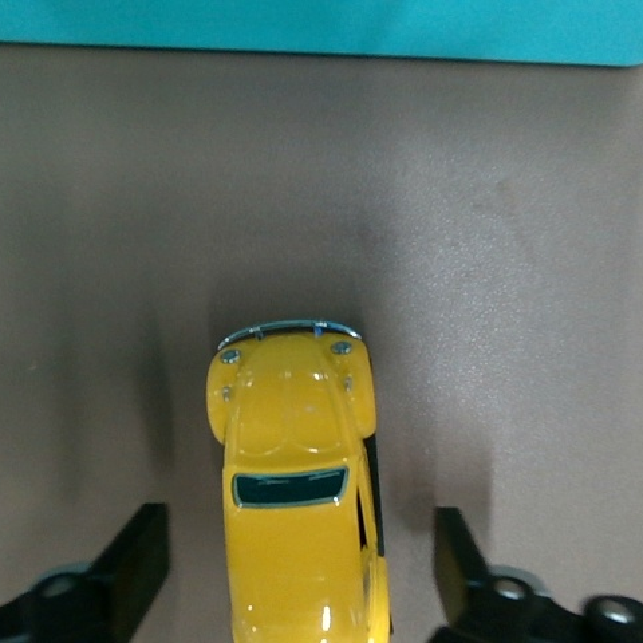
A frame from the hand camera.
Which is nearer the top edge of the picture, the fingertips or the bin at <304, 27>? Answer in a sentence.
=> The bin at <304, 27> is nearer the top of the picture than the fingertips.
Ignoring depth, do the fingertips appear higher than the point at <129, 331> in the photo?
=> No.
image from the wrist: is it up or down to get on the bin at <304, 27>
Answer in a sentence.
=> In the camera picture, the vertical way to aim at the bin at <304, 27> is up.
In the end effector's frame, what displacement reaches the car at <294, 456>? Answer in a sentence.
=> The hand-frame displacement from the fingertips to the car at <294, 456> is 0.000 metres to the left, 0.031 metres up and 0.025 metres back.
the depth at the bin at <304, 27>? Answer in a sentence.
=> The distance from the camera to the bin at <304, 27> is 0.135 metres.
